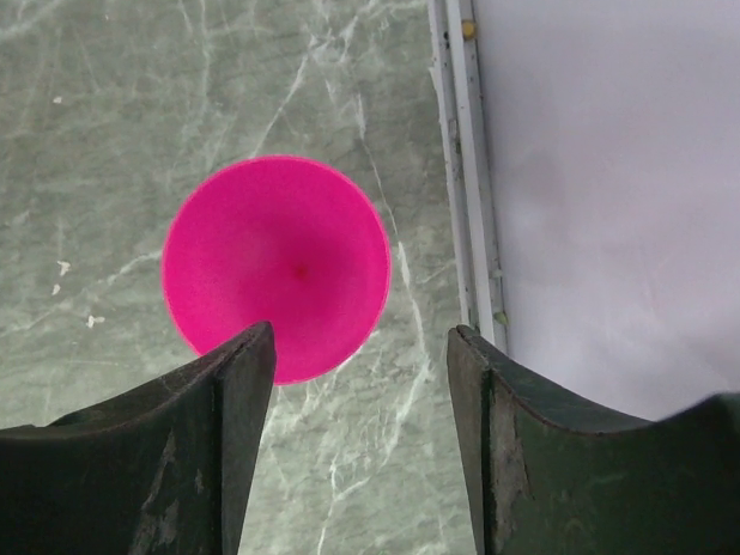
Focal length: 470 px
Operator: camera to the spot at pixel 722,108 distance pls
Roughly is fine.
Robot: around 0.16 meters
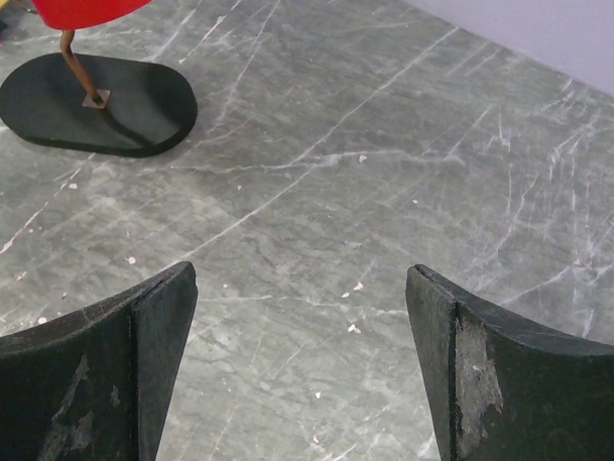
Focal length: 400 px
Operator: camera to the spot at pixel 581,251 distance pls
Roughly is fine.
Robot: around 0.41 meters
